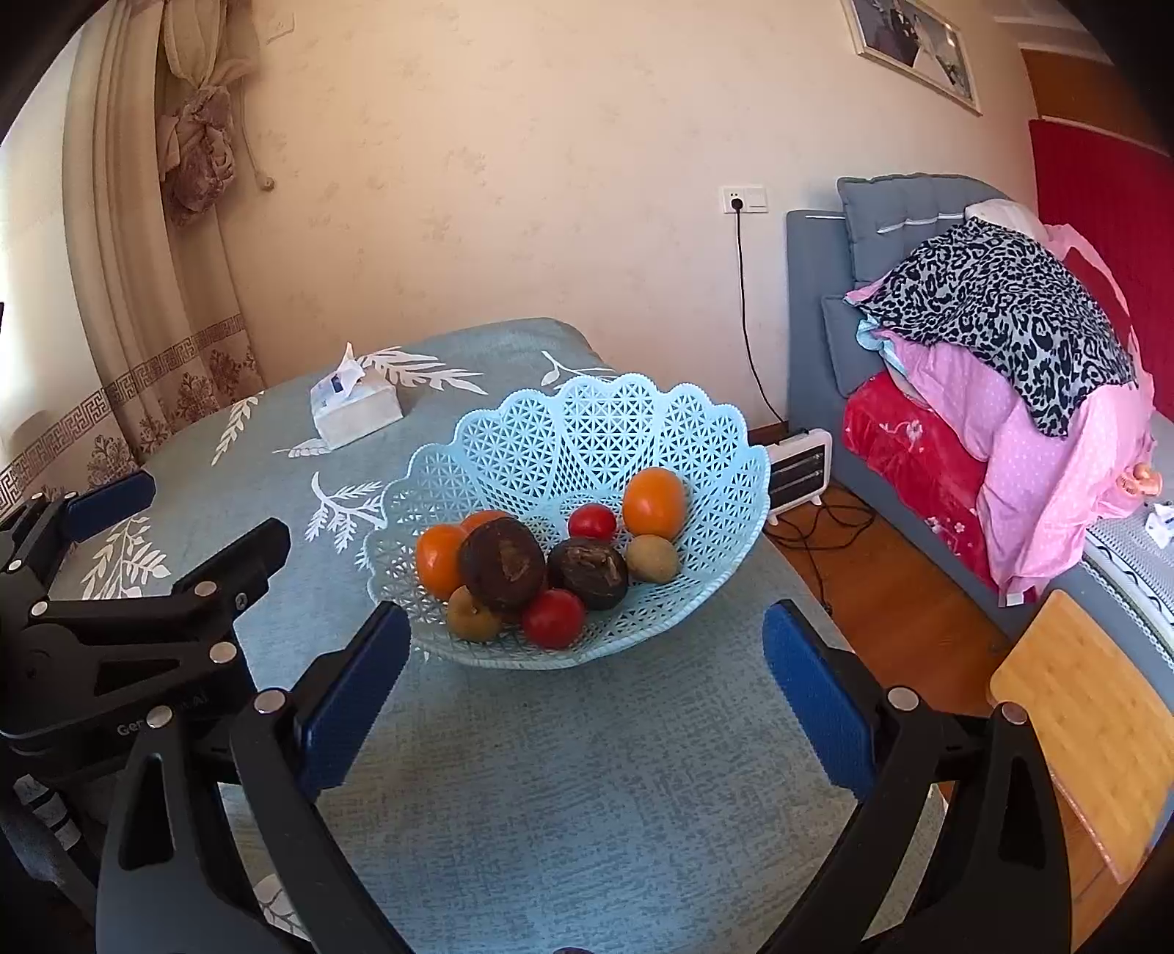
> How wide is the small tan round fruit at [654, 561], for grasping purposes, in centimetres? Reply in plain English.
The width across the small tan round fruit at [654, 561] works out to 2.6 cm.
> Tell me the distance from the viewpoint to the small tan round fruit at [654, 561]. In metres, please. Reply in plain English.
The camera sees the small tan round fruit at [654, 561] at a depth of 0.219 m.
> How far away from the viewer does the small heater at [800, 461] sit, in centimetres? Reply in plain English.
From the viewpoint of this photo, the small heater at [800, 461] is 124.9 cm away.
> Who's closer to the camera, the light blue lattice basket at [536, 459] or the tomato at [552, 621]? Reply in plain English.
Of the light blue lattice basket at [536, 459] and the tomato at [552, 621], the lower depth value goes to the tomato.
